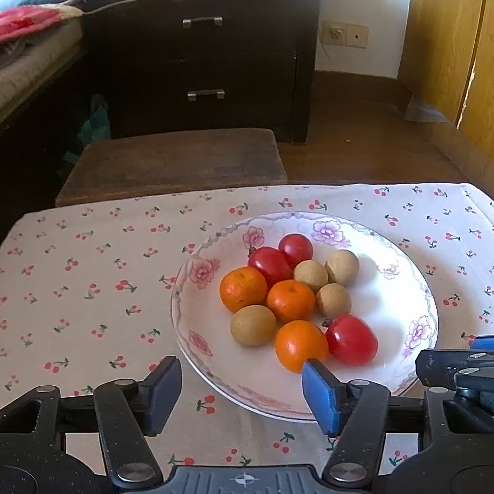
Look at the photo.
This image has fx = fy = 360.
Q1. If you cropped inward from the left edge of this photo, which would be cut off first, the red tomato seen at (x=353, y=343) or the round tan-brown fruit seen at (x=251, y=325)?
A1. the round tan-brown fruit

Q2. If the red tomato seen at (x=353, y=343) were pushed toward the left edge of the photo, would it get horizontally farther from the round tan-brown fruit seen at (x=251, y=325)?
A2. no

